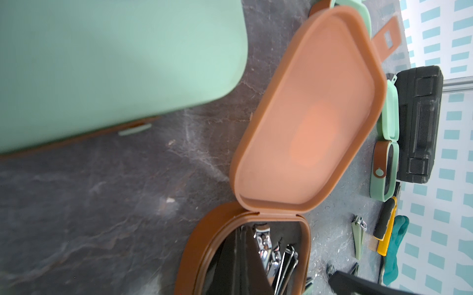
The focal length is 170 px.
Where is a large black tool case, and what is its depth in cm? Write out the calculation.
Position in the image: (419, 83)
Edge pixels: (408, 181), (420, 67)
Size in pixels = sqrt((420 - 408)^2 + (181 - 67)^2) = 115 px
Real size: about 22.7 cm
Distance from the camera = focal length * real size / size in pixels = 170 * 22.7 / 115 = 33.6 cm
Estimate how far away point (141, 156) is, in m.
0.077
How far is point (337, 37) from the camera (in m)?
0.088
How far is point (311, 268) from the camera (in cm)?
18.9
